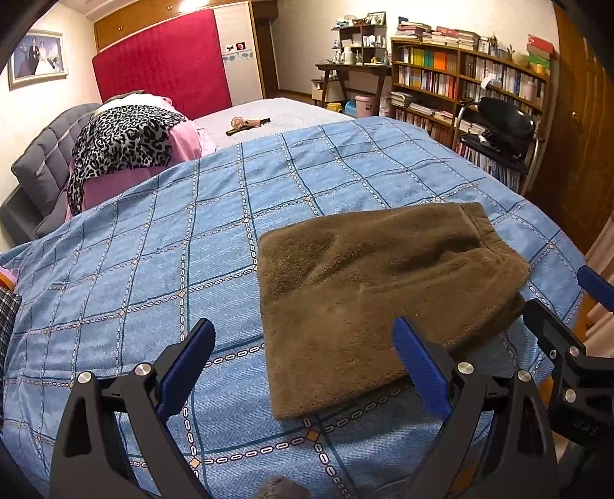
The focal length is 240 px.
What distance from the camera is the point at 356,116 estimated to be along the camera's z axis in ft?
8.710

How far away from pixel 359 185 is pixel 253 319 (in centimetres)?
36.0

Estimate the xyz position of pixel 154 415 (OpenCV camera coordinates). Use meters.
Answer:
(-0.044, 0.047, 0.046)

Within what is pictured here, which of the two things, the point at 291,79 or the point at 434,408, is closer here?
the point at 434,408

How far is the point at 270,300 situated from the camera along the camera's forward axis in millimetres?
253

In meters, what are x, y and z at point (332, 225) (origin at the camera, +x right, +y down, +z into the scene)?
(0.036, -0.036, 0.302)

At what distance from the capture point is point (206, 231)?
17.59 inches

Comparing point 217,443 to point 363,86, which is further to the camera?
point 363,86

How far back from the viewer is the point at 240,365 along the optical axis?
25.7 centimetres

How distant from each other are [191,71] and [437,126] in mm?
3145

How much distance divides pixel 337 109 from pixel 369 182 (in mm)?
3035

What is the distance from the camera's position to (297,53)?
135.64 inches

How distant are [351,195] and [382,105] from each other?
245.2cm

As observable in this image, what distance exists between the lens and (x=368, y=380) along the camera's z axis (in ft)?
0.547

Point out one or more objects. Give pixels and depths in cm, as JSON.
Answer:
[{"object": "brown pants", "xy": [376, 292], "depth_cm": 22.6}, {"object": "blue checked bedspread", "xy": [161, 245], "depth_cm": 43.0}]

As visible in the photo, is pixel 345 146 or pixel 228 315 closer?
pixel 228 315

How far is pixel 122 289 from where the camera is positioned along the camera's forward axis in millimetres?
350

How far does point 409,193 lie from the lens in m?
0.464
